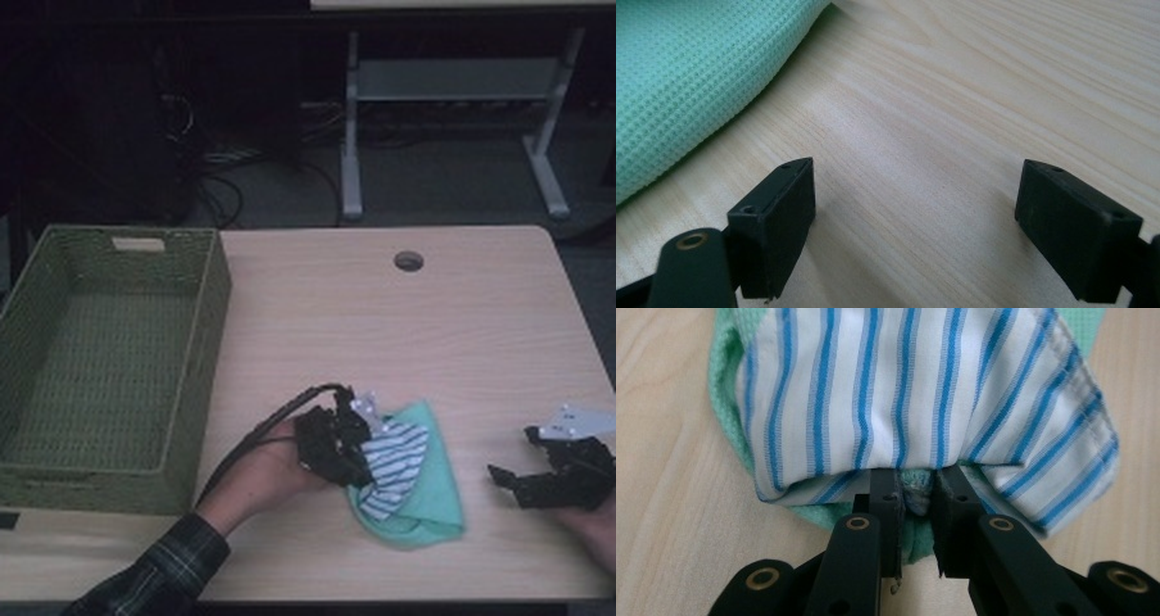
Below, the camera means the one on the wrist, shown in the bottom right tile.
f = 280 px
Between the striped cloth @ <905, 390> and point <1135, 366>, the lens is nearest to the striped cloth @ <905, 390>.
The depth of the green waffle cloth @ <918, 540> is 3.7 inches.
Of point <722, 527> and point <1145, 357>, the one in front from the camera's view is point <722, 527>.
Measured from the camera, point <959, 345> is 3.4 inches away.
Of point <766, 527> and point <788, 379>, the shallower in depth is point <788, 379>.
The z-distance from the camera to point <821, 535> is 3.7 inches.
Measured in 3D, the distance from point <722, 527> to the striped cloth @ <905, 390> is 3.4 inches.
